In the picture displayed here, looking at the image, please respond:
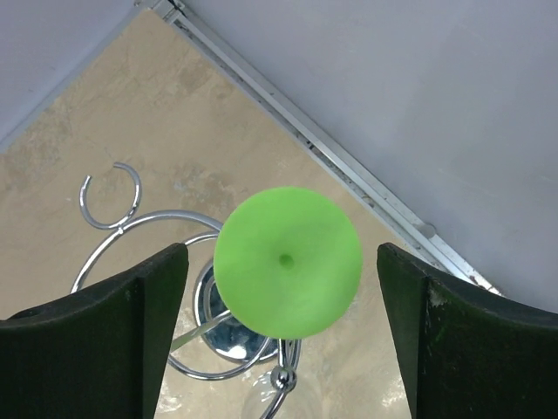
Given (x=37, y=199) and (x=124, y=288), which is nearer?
(x=124, y=288)

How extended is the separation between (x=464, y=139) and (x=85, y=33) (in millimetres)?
558

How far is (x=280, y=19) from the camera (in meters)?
0.352

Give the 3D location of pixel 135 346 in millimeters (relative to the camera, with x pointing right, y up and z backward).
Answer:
(-43, -38, -97)

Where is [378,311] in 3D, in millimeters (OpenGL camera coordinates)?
(112, -116, -408)

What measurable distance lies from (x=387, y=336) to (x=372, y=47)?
31.0 cm

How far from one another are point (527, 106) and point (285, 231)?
170 millimetres

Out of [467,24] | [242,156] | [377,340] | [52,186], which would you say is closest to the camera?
[467,24]

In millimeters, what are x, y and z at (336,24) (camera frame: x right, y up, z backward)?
(44, 161, -288)

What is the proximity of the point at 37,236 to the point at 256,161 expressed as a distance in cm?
34.3

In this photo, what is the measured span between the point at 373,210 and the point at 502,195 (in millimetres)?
157

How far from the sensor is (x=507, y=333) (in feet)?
0.204

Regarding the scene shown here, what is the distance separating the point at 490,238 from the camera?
36.3 centimetres

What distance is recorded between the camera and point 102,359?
80 millimetres

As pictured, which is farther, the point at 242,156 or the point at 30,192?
the point at 30,192

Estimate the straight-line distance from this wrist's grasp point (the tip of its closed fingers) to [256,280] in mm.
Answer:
31

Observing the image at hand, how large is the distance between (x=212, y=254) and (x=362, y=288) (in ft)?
0.639

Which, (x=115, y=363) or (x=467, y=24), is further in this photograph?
(x=467, y=24)

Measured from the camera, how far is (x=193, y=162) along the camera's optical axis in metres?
0.472

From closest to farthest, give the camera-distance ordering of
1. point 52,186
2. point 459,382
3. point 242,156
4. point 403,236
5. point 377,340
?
point 459,382
point 377,340
point 403,236
point 242,156
point 52,186

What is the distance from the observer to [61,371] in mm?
66

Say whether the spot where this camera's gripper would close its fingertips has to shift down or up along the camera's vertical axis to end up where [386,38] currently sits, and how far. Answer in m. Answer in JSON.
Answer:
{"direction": "up", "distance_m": 0.149}

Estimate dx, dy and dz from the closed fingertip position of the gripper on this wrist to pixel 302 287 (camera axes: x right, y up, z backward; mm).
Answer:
(10, -20, -18)

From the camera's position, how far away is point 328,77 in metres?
0.371

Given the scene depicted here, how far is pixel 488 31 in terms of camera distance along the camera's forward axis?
0.190m

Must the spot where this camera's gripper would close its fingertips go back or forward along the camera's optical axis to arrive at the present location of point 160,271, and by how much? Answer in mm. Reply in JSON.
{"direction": "back", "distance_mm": 33}

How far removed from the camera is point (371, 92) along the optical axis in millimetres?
331
